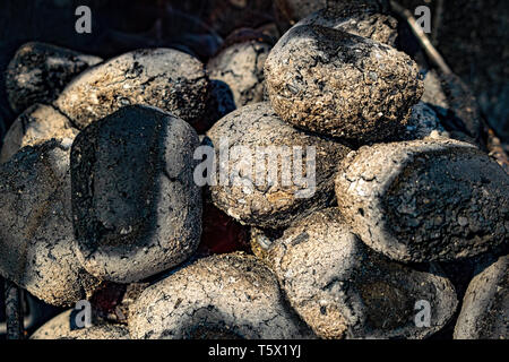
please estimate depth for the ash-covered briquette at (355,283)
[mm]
214 mm.
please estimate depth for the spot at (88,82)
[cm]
24.9 cm.
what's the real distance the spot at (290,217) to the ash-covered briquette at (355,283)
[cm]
3.2 cm.
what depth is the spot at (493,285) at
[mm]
222 mm.
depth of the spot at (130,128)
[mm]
215 mm.
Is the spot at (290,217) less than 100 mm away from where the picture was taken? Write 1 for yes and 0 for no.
0
